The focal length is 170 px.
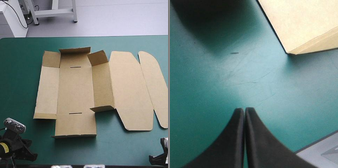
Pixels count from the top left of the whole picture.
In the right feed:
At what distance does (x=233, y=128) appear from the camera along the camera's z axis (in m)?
0.089

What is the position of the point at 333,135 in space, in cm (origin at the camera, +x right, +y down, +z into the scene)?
(9.1, 6.0, 21.2)

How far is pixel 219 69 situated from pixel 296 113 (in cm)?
10.2

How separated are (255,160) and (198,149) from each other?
0.459 feet

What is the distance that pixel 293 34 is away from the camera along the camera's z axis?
0.214 m

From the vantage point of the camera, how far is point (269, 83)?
0.204m

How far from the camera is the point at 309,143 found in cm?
20.5

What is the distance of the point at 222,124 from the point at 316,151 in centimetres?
11.1

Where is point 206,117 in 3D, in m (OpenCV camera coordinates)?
(-0.052, 0.037, 0.187)

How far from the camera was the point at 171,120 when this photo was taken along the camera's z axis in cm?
18.1

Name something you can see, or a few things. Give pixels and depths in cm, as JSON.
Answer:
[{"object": "box", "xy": [307, 24], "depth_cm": 21.9}]

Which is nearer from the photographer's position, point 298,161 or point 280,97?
point 298,161

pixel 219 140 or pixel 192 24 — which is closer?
pixel 219 140

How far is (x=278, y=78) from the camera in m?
0.206

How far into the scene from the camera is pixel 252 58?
0.667 ft

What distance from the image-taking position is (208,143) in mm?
185

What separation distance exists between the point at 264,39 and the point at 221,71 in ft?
0.215
